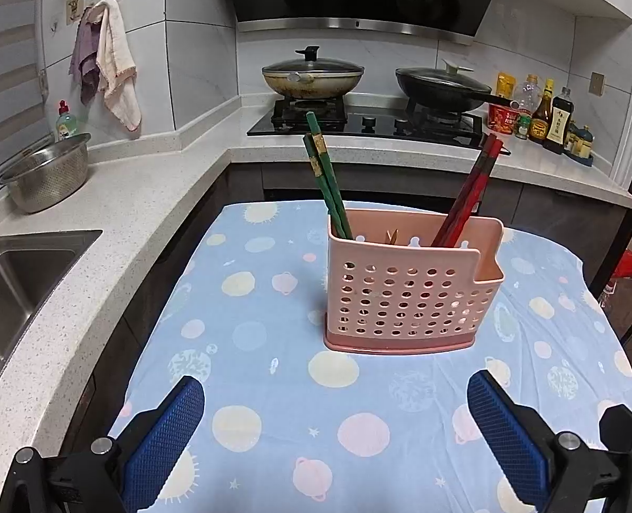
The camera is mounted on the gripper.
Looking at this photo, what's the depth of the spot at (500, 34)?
about 940 millimetres
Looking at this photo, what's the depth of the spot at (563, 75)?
about 970 millimetres
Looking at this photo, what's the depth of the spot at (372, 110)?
about 1114 millimetres
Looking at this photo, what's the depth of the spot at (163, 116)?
about 710 millimetres
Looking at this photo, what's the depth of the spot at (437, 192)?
about 800 millimetres
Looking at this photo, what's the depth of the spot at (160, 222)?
about 467 millimetres
